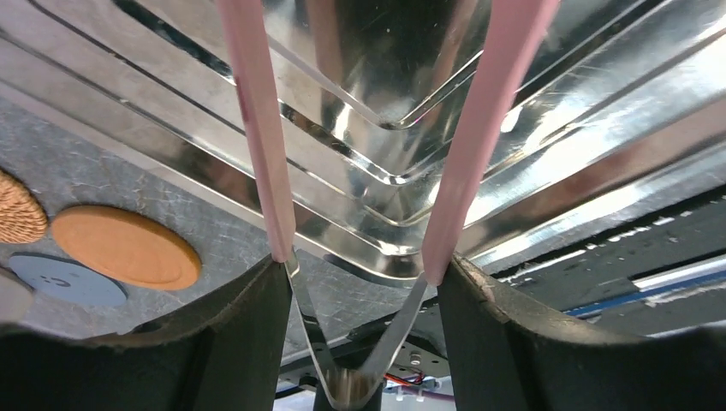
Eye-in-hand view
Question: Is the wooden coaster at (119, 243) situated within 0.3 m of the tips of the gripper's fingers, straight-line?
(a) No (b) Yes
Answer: (b) Yes

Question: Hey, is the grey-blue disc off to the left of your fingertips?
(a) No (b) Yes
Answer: (b) Yes

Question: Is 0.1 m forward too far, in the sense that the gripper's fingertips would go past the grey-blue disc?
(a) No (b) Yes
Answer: (b) Yes

